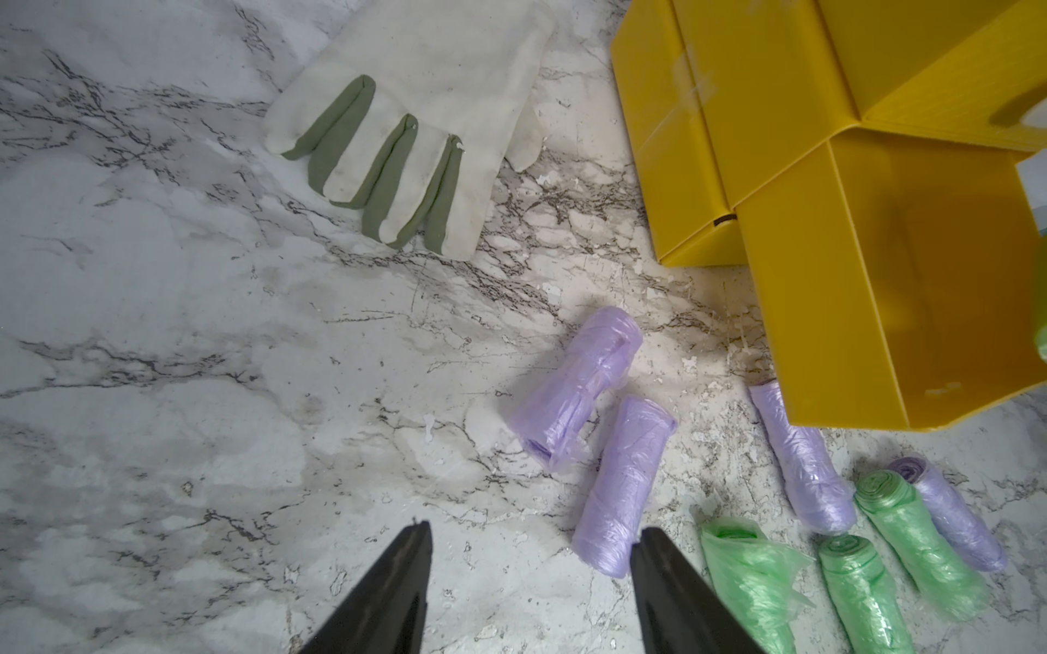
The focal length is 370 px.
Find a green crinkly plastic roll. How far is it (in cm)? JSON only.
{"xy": [950, 584], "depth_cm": 27.6}
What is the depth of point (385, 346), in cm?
22.3
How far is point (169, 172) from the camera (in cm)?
21.0
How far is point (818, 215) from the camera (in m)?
0.18
